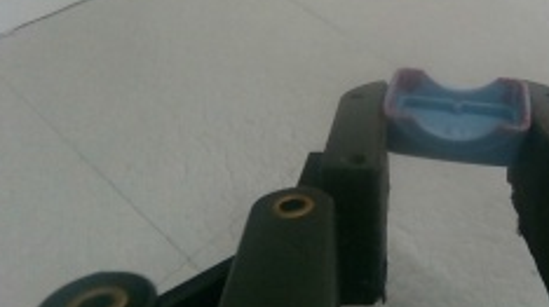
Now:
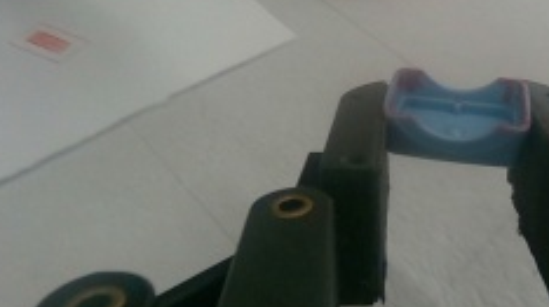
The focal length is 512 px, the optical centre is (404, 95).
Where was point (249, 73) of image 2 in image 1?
[107, 4]
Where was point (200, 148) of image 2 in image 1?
[47, 72]
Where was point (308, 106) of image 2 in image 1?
[166, 30]
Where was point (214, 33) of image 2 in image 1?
out of view
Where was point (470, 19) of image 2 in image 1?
out of view
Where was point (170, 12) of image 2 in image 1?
out of view
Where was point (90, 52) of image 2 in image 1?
out of view
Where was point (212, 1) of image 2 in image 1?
out of view
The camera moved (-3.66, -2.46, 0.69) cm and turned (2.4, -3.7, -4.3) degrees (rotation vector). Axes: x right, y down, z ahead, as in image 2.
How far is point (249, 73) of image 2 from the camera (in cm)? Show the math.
Match in image 1: (107, 4)
Lens distortion: small
With the camera's turn undone = (107, 4) rotated by (-2.4, 3.7, 4.3) degrees = (158, 9)
Disparity in x = 158 - 249 = -91 px
Pixels from centre = 158 - 404 = -246 px
Depth = (focal length * move right - pixels from centre * move ahead) / disparity = (512 * (-3.66) - (-246) * 0.69) / (-91) = (-1873.92 - (-169.74)) / (-91) = -1704.18 / (-91) = 18.7 cm
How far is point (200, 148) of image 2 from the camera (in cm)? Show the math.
Match in image 1: (47, 72)
Lens distortion: small
With the camera's turn undone = (47, 72) rotated by (-2.4, 3.7, 4.3) degrees = (96, 70)
Disparity in x = 96 - 200 = -104 px
Pixels from centre = 96 - 404 = -308 px
Depth = (focal length * move right - pixels from centre * move ahead) / disparity = (512 * (-3.66) - (-308) * 0.69) / (-104) = (-1873.92 - (-212.52)) / (-104) = -1661.4 / (-104) = 16.0 cm
